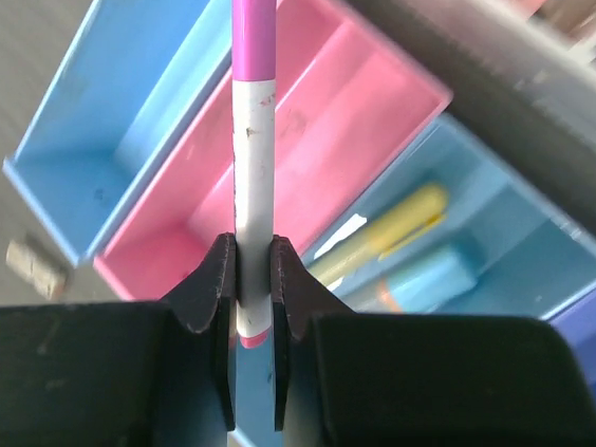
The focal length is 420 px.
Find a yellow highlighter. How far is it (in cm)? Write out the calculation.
Pixel: (403, 224)
Edges: (371, 222), (392, 252)
Size in pixels = sqrt((392 - 371)^2 + (252 - 222)^2) = 37 px
Physical size: about 1.8 cm
Distance = focal length * physical size / size in pixels = 420 * 1.8 / 37 = 20.4 cm
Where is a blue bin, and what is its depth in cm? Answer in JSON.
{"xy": [147, 56], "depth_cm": 23.0}
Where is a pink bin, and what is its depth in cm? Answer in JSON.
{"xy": [355, 98], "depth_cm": 21.8}
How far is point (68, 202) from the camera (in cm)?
22.6
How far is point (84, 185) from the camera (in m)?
0.24
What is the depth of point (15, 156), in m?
0.22
